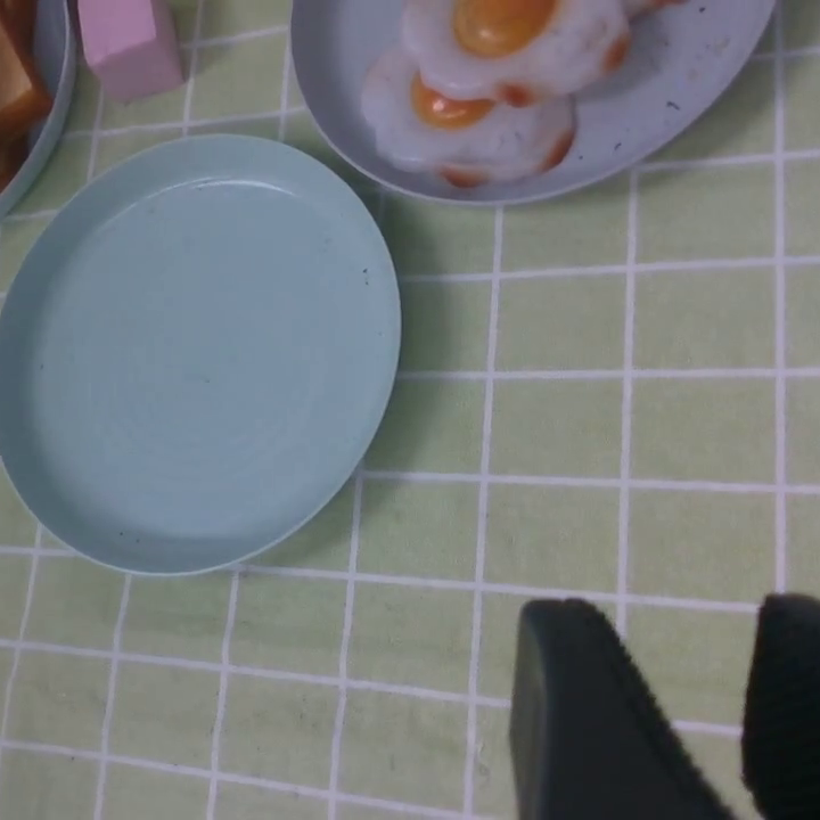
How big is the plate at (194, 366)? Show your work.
True size ≈ 18.5 cm
Edges: (89, 556), (302, 152)
Apparent size = √((302 - 89)² + (556 - 152)²) = 457 px
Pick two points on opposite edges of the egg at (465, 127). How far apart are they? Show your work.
True size ≈ 8.7 cm
Edges: (361, 97), (563, 156)
Apparent size = √((563 - 361)² + (156 - 97)²) = 210 px
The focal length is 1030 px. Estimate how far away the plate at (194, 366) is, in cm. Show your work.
Depth = focal length × true size / apparent size = 1030 × 18.5 / 457 = 41.7 cm
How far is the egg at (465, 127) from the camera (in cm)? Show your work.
Depth = focal length × true size / apparent size = 1030 × 8.7 / 210 = 42.7 cm
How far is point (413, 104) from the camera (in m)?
0.413
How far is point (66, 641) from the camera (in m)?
0.429
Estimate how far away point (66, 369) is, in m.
0.459
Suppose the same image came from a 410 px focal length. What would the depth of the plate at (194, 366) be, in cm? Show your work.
Depth = focal length × true size / apparent size = 410 × 18.5 / 457 = 16.6 cm
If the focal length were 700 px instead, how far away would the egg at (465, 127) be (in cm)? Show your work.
Depth = focal length × true size / apparent size = 700 × 8.7 / 210 = 29.0 cm
